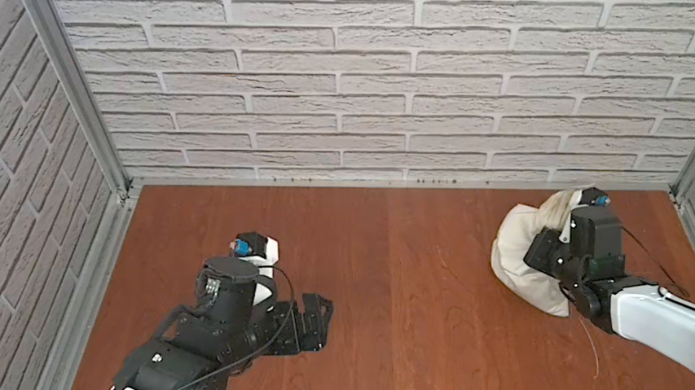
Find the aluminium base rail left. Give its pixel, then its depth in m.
(59, 354), 1.037 m
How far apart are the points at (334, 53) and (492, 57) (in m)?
0.278
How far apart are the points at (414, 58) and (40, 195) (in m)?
0.672
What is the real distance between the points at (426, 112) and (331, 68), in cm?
20.8
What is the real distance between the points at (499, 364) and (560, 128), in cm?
49.1
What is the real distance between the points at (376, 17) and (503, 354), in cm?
60.1
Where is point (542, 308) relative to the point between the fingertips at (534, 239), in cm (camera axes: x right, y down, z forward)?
2.3, 11.8, 3.2
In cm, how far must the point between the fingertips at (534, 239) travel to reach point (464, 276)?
15.8
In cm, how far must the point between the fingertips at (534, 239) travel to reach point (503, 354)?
19.9
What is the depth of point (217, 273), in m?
0.578
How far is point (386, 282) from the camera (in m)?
1.084
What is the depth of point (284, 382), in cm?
94.9
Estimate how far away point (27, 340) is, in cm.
95.7
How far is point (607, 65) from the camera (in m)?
1.049
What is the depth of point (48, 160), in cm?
99.5
